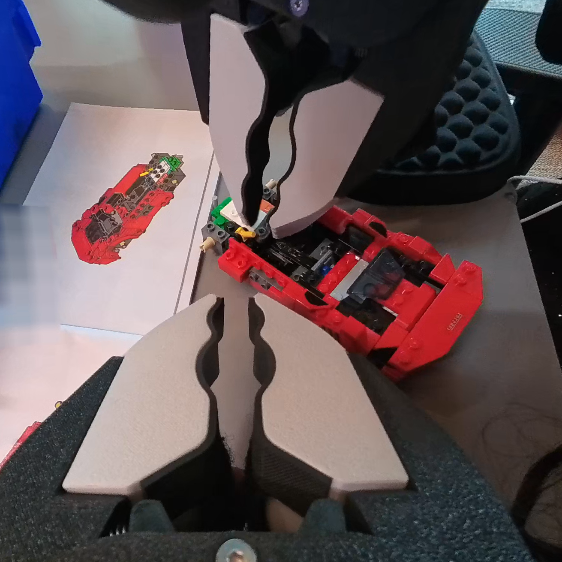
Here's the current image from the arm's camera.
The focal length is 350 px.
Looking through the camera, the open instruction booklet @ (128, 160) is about 24.1 centimeters away.
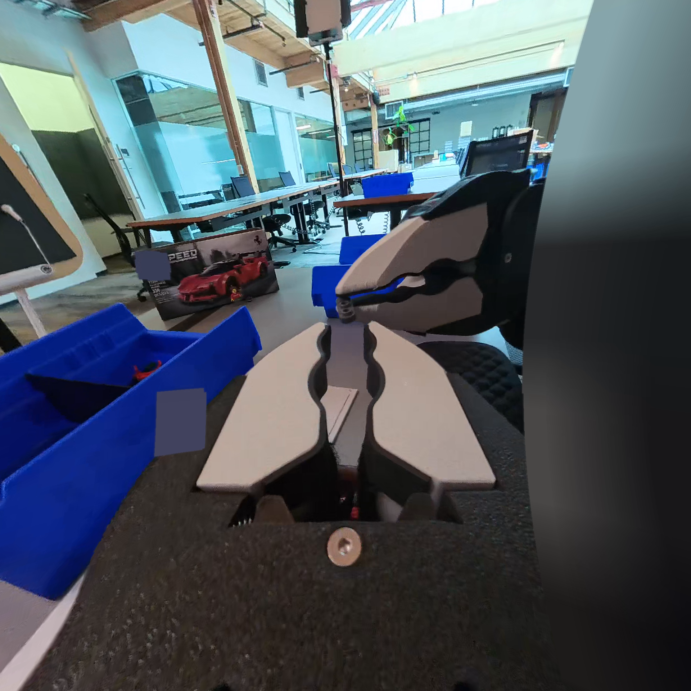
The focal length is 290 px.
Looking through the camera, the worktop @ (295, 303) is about 63.2 centimeters away.
